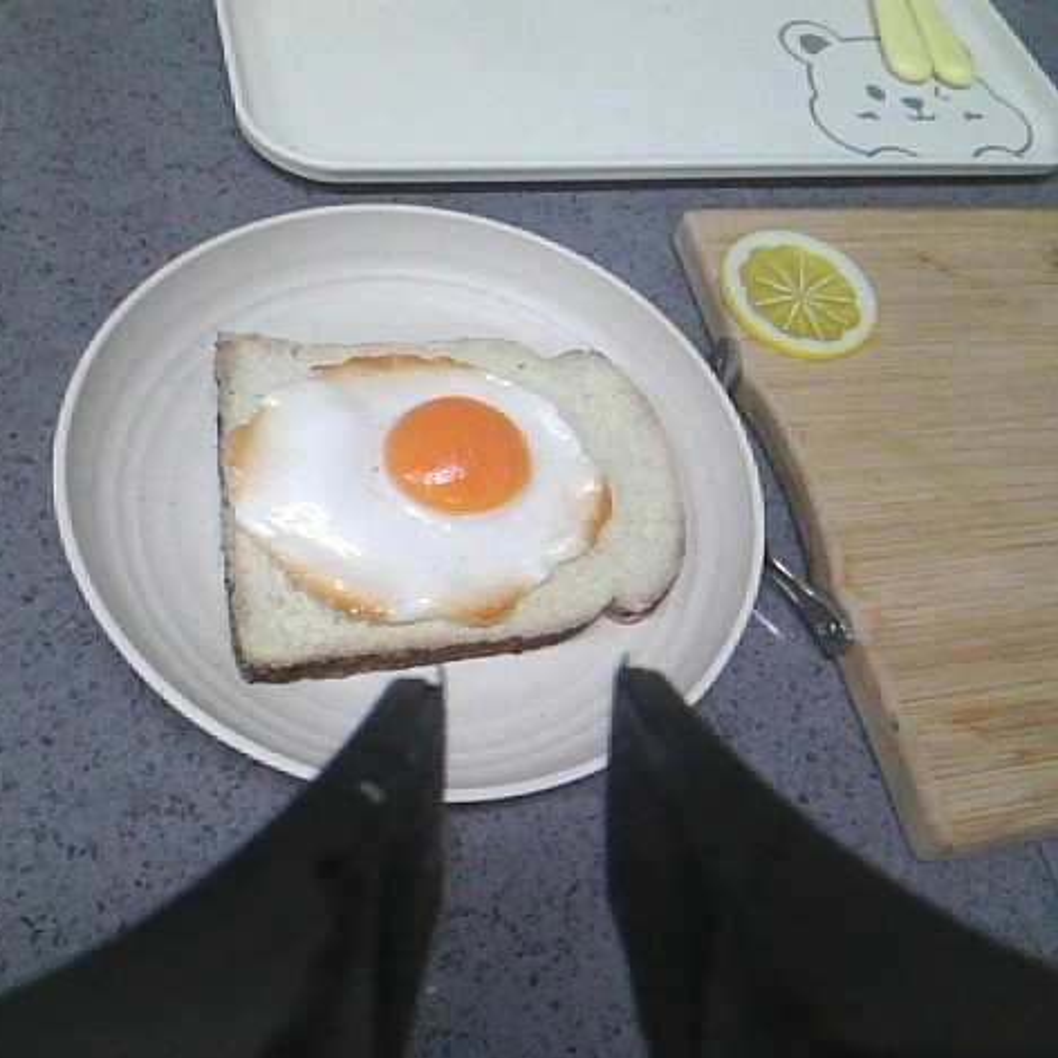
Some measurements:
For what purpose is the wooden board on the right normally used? It is normally used as a surface for cutting or preparing food.
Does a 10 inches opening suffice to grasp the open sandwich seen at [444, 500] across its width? Yep
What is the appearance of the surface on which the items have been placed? The items rest on a grey, speckled surface that resembles a countertop.
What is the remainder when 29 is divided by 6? The remainder is 5.
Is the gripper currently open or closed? It is open.
